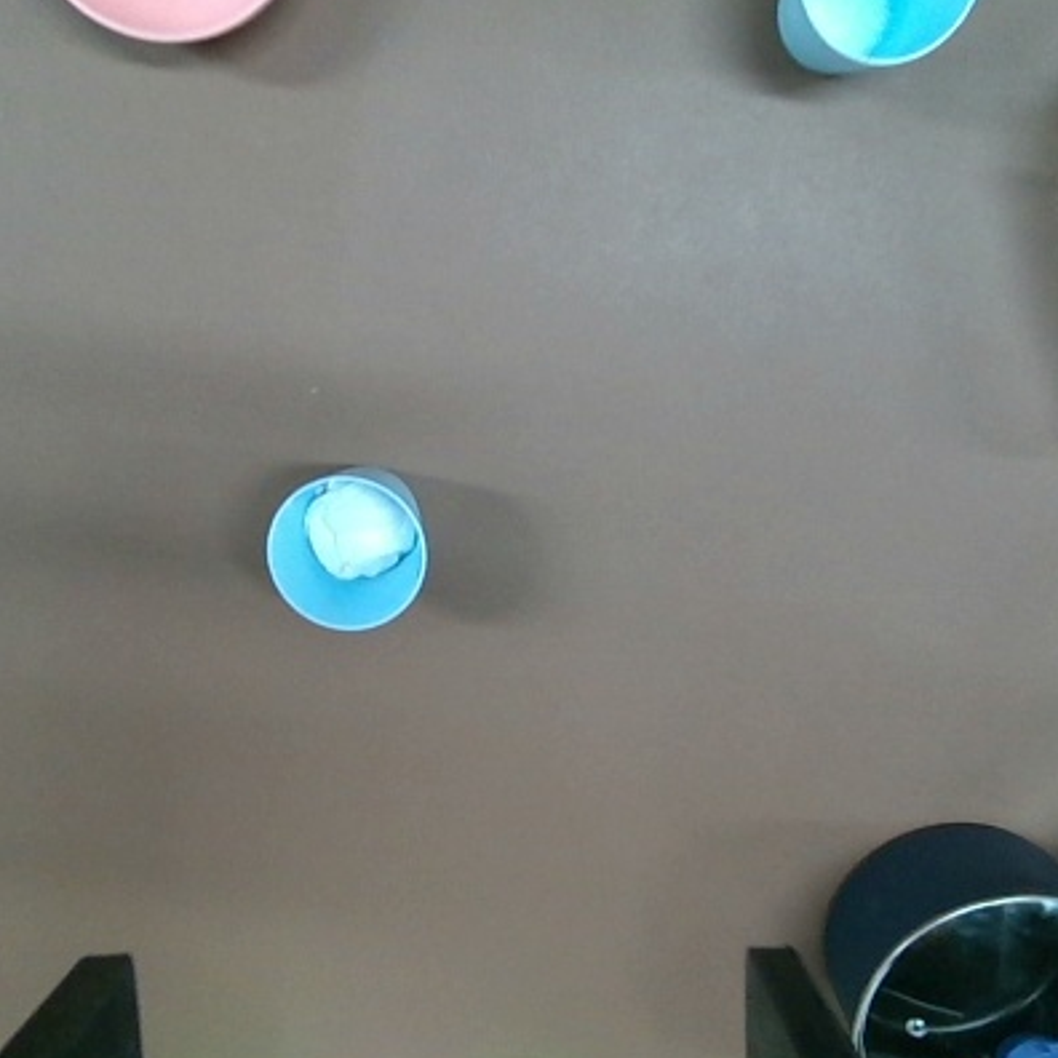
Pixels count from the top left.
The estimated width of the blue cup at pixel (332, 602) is 0.083m.
